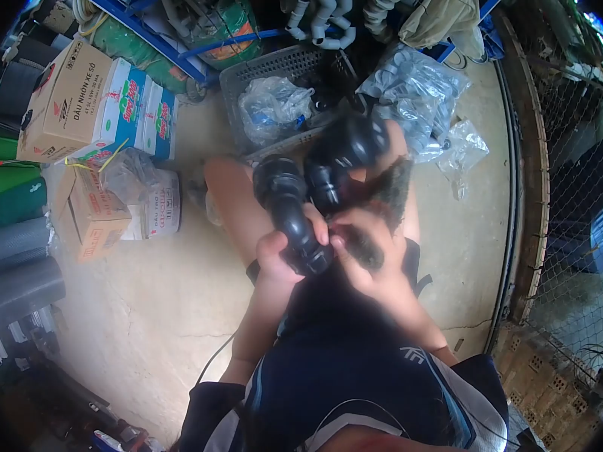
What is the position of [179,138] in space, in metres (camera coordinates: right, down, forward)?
(-0.621, -0.443, 0.998)

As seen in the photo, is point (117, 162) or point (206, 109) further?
point (206, 109)

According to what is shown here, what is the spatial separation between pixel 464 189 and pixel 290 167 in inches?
40.33

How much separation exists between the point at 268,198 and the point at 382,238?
0.106 meters

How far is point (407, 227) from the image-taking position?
439 mm

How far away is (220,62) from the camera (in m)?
0.757

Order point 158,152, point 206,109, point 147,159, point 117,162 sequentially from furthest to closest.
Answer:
point 206,109, point 158,152, point 147,159, point 117,162

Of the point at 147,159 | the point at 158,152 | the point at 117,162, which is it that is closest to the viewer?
the point at 117,162

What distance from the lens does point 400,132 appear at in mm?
484

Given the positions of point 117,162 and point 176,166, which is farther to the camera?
point 176,166

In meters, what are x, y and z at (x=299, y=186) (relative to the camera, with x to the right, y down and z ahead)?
(-0.002, -0.037, 0.217)

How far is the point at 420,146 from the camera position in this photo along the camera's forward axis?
59.9 centimetres

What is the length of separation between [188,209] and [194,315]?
0.558m

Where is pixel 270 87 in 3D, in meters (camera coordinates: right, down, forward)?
(-0.129, -0.565, 0.819)

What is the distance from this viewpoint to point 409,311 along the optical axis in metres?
0.264

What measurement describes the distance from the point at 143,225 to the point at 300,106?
0.797 meters

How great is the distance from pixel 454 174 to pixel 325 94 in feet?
2.228

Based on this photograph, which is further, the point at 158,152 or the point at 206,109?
the point at 206,109

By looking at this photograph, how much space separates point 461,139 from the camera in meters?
0.846

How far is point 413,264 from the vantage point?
1.490 feet

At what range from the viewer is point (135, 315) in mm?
1111

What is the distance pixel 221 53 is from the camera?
27.31 inches

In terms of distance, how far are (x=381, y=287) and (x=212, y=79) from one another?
1155 millimetres
